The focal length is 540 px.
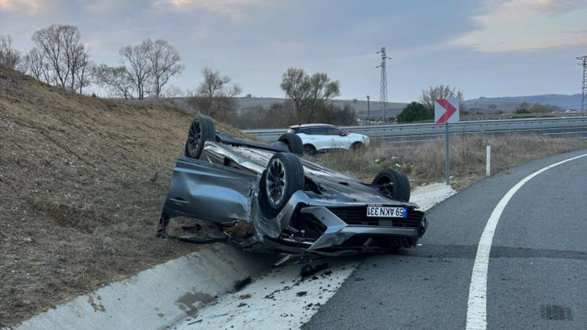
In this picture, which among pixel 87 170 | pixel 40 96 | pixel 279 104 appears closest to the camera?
pixel 87 170

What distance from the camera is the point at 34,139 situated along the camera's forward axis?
9344 mm

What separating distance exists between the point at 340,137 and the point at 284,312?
60.3 ft

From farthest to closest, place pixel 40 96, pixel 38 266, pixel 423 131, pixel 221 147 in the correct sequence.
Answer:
pixel 423 131 → pixel 40 96 → pixel 221 147 → pixel 38 266

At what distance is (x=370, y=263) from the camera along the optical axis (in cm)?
634

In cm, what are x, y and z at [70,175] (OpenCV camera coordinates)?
(-354, 16, 862)

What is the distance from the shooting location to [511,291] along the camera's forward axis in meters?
5.13

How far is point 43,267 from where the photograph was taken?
5.32 meters

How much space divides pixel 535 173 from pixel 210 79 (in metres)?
42.7

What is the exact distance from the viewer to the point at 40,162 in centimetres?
853

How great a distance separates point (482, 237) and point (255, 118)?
169ft

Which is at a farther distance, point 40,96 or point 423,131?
point 423,131

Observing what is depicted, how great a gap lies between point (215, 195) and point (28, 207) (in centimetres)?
236

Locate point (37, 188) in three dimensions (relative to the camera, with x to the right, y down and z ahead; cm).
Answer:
(-354, 33, 752)

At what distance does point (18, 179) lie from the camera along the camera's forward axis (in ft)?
24.6

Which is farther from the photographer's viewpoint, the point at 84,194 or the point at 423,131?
the point at 423,131

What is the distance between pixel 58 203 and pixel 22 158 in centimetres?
150

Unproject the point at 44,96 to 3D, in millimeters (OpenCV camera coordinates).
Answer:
(-5848, -1619, 12750)

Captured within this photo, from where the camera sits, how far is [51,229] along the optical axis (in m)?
6.46

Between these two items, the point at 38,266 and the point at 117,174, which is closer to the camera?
the point at 38,266

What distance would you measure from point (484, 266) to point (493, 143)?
1697cm

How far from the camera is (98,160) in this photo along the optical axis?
398 inches

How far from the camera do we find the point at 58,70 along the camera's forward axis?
43812 mm
